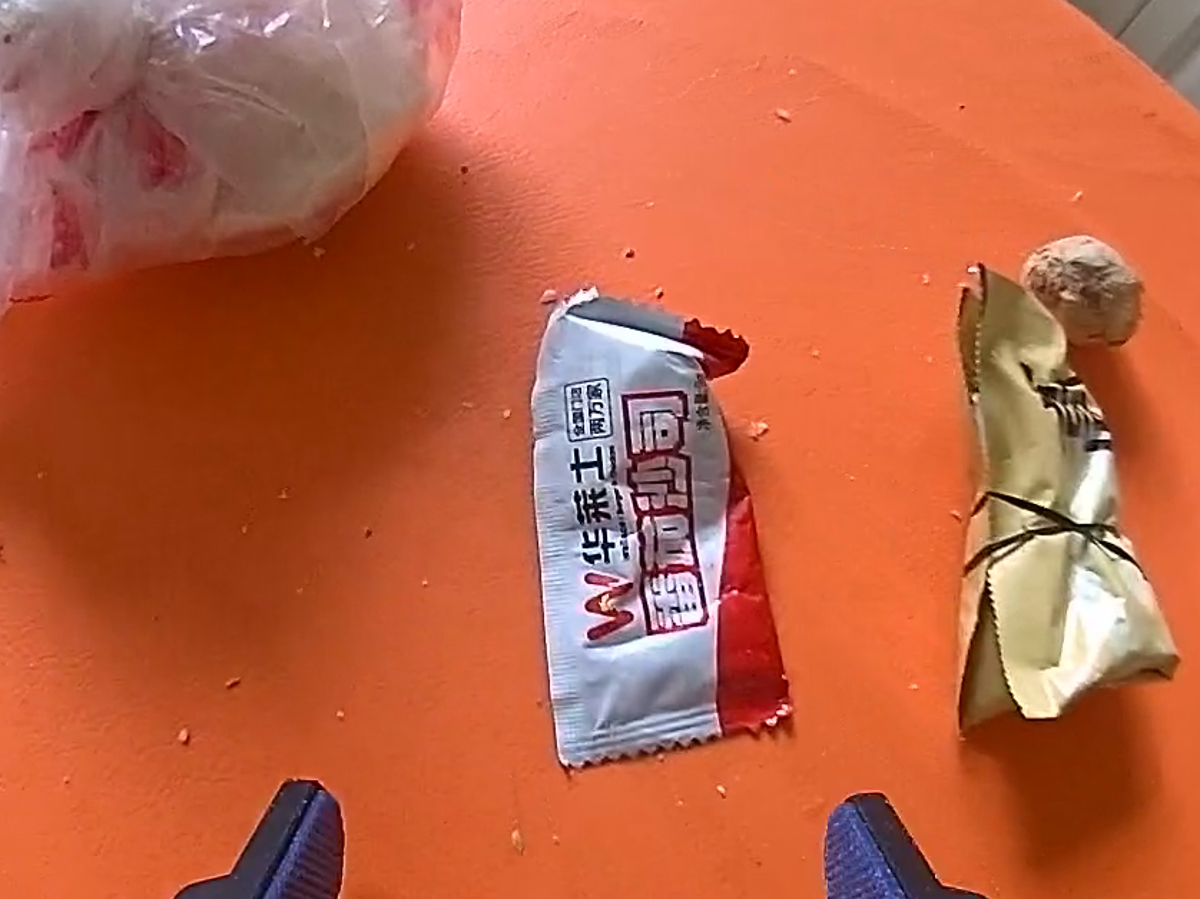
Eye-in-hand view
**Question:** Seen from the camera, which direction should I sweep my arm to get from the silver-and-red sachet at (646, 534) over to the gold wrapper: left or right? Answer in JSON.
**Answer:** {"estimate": "right"}

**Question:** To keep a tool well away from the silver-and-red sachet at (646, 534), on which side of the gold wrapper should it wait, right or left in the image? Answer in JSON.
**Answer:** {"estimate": "right"}

